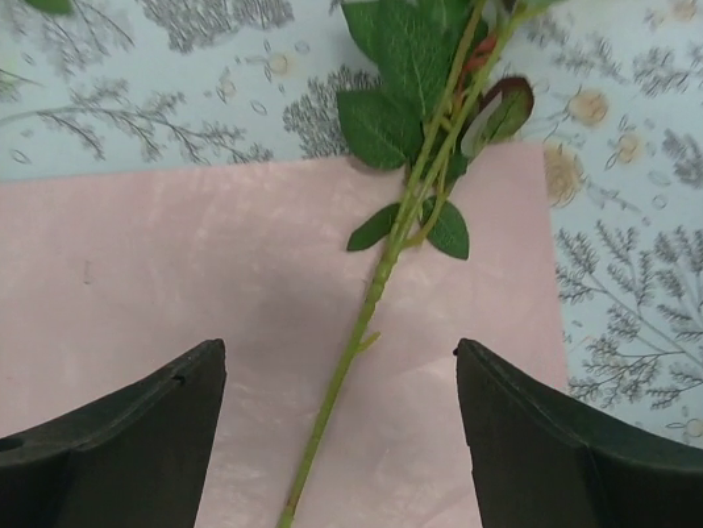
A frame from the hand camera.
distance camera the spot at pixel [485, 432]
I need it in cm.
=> The depth is 12 cm.
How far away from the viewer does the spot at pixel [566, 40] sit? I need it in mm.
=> The depth is 253 mm.
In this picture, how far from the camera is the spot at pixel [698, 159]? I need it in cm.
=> It's roughly 25 cm from the lens.
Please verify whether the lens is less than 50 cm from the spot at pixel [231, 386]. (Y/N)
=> Y
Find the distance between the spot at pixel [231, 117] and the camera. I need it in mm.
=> It's about 239 mm away.
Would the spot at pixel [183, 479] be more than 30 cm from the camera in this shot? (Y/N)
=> N
